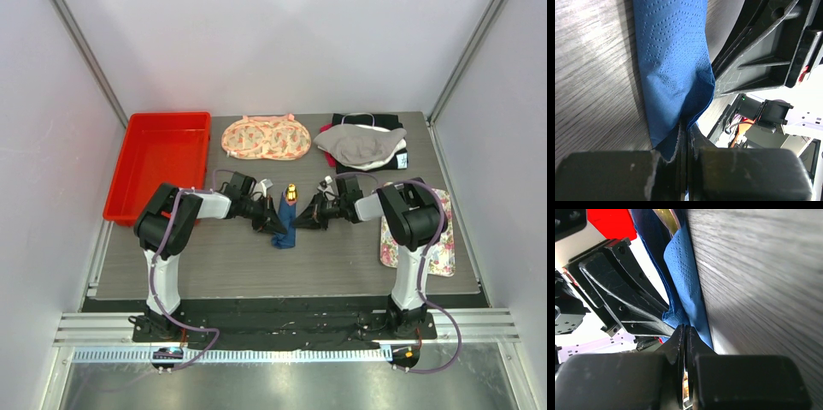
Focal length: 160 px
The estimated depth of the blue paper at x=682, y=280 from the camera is 11 centimeters.
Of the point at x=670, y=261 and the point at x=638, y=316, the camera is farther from the point at x=638, y=316.
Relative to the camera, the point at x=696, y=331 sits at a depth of 13 centimeters.
